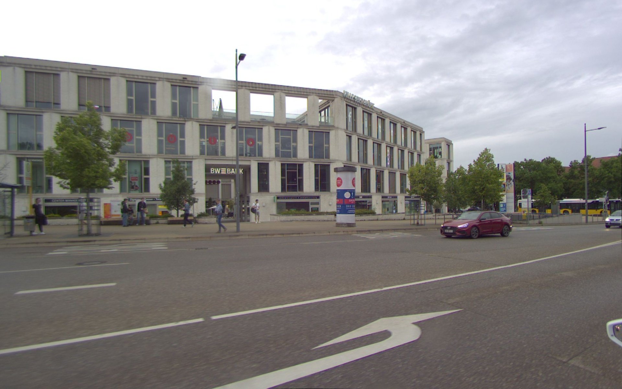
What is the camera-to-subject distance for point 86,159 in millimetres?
15324

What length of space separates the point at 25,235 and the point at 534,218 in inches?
1480

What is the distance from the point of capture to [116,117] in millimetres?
32758

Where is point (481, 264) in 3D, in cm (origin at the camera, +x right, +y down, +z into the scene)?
(407, 158, 775)

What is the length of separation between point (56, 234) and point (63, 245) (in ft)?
10.5

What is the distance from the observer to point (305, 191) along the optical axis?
38.9 m

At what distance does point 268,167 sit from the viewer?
37.6 metres

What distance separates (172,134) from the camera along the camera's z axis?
113 feet

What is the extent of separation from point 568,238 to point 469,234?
421 centimetres

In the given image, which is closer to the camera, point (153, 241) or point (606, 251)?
point (606, 251)

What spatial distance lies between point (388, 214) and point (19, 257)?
29.0 metres

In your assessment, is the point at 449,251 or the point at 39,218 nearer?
the point at 449,251

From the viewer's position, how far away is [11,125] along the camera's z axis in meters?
30.1

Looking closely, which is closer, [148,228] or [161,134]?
[148,228]

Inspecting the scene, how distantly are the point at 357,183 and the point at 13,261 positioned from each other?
125 ft

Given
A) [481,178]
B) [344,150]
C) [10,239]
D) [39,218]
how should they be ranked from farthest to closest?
[344,150] → [481,178] → [39,218] → [10,239]

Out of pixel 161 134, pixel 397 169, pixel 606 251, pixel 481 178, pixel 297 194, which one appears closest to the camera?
pixel 606 251

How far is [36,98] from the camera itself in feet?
101

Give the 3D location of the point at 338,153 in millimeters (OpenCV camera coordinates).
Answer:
(3194, -5248, 40489)

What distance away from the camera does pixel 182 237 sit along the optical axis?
1567cm

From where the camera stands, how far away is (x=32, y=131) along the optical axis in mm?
30356

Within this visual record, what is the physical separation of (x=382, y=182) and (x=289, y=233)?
3442 cm

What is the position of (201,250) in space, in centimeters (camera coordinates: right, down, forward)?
(-394, 183, 1129)
